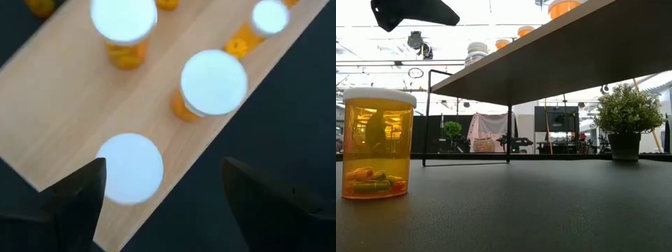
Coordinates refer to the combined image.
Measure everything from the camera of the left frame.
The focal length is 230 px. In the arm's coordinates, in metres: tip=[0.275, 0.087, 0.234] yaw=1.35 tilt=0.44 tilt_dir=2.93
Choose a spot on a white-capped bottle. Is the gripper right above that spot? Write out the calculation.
White-capped bottle: pixel (130, 168)
Spot straight below the gripper: (158, 160)
Error right in the image ≈ -0.017 m
Error up in the image ≈ -0.005 m
Image right, in the arm's axes = (cos(yaw), sin(yaw)) = (cos(1.35), sin(1.35)) = (0.219, 0.976)
Image up, in the arm's axes = (-sin(yaw), cos(yaw)) = (-0.976, 0.219)
Move = error right * image right + error up * image up = -0.017 * (0.219, 0.976) + (-0.005) * (-0.976, 0.219) = (0.001, -0.018) m
Goal = tip + move = (0.275, 0.087) + (0.001, -0.018) = (0.276, 0.069) m
Distance to move = sqrt(0.001^2 + (-0.018)^2) = 0.018 m
Lined up (within 0.02 m)? 0.018 < 0.02, so yes
